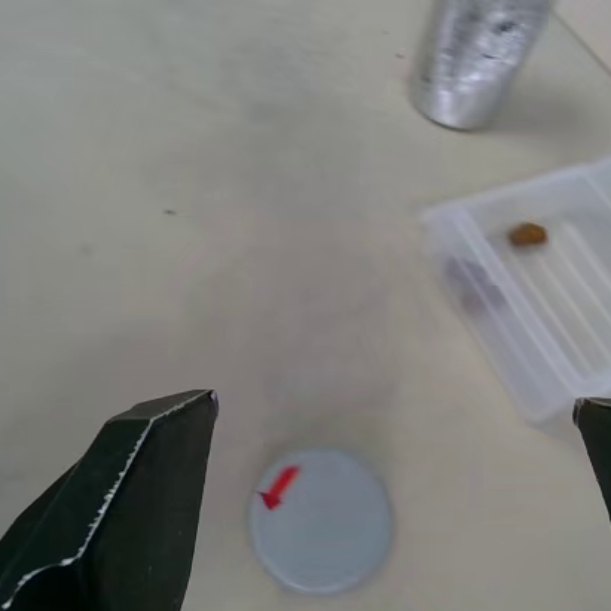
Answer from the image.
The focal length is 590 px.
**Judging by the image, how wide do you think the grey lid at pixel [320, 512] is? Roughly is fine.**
The grey lid at pixel [320, 512]: about 0.05 metres.

